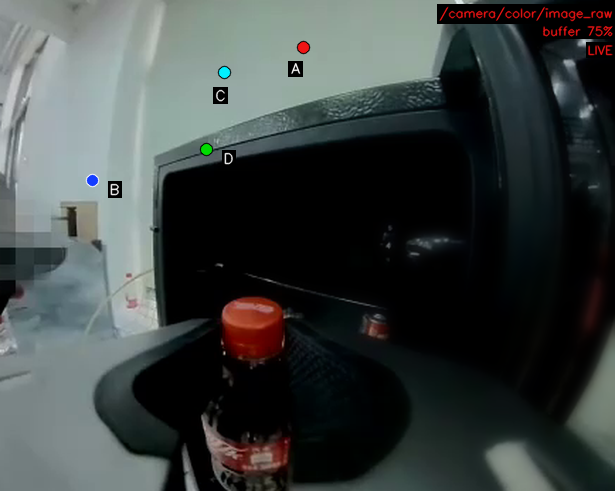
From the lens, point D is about 19 cm away.
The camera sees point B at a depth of 73 cm.
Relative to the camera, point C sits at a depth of 74 cm.
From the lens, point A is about 67 cm away.
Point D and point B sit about 117 cm from each other.
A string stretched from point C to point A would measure 38 cm.
